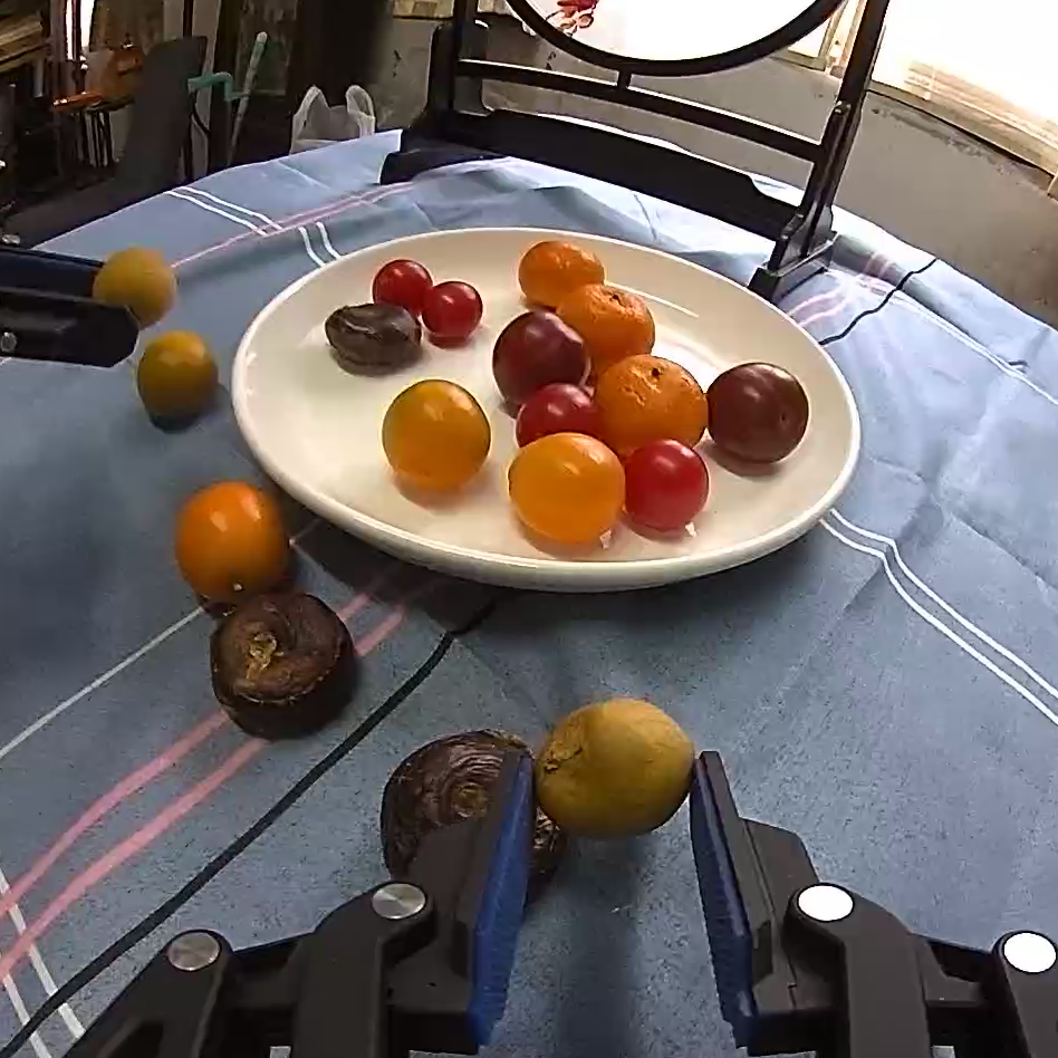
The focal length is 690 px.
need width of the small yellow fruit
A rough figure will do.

around 0.03 meters

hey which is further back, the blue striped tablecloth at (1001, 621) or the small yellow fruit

the blue striped tablecloth

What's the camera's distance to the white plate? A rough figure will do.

around 0.24 meters

